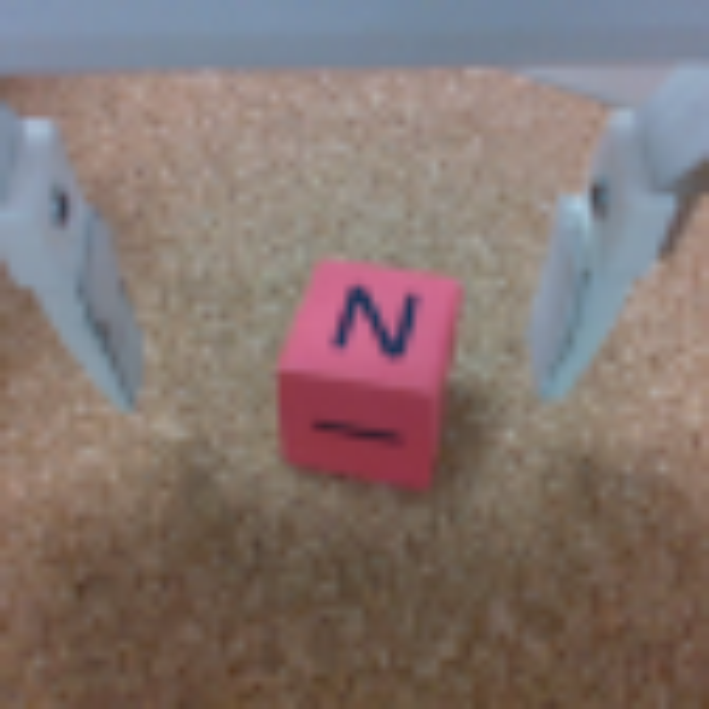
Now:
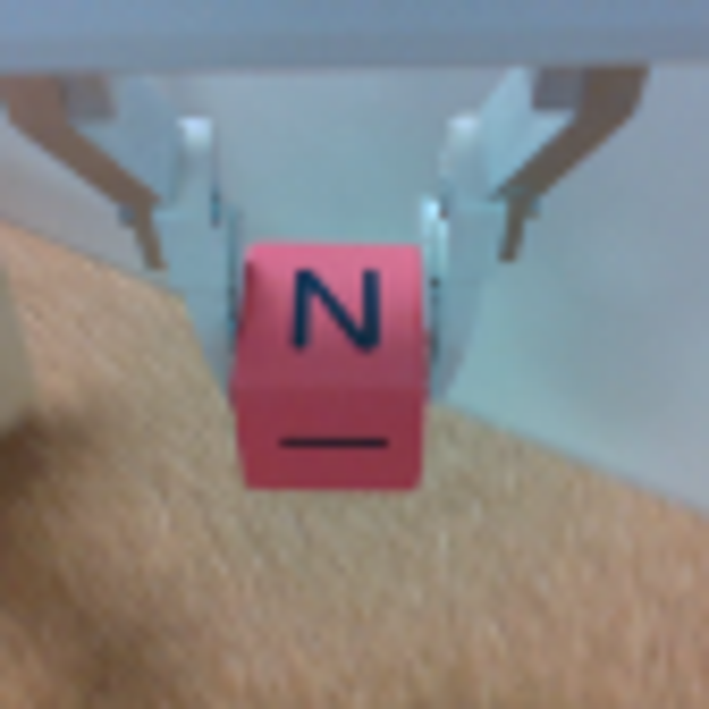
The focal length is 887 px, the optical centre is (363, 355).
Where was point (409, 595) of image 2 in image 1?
[387, 218]
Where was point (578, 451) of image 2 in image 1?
[610, 99]
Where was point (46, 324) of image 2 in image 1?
out of view
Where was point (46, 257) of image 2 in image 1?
out of view
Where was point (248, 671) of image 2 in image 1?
[190, 274]
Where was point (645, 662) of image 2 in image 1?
[663, 290]
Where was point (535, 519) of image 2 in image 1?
[549, 157]
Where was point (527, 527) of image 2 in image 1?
[538, 164]
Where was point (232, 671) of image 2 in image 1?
[171, 273]
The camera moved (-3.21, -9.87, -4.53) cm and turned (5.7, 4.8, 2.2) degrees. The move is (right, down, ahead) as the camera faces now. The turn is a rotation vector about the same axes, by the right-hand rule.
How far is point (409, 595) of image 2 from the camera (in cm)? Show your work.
In image 1: (387, 218)
Lens distortion: small
With the camera's turn undone = (387, 218) rotated by (-5.7, -4.8, -2.2) degrees = (309, 308)
Parallax in y = 308 - 595 = -287 px
Pixels from centre = 308 - 355 = -47 px
Depth = (focal length * move down - pixels from centre * move ahead) / parallax = (887 * (-9.87) - (-47) * (-4.53)) / (-287) = (-8754.69 - 212.91) / (-287) = -8967.6 / (-287) = 31.2 cm
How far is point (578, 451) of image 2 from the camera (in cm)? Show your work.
In image 1: (610, 99)
Lens distortion: small
With the camera's turn undone = (610, 99) rotated by (-5.7, -4.8, -2.2) degrees = (519, 189)
Parallax in y = 189 - 451 = -262 px
Pixels from centre = 189 - 355 = -166 px
Depth = (focal length * move down - pixels from centre * move ahead) / parallax = (887 * (-9.87) - (-166) * (-4.53)) / (-262) = (-8754.69 - 751.98) / (-262) = -9506.67 / (-262) = 36.3 cm
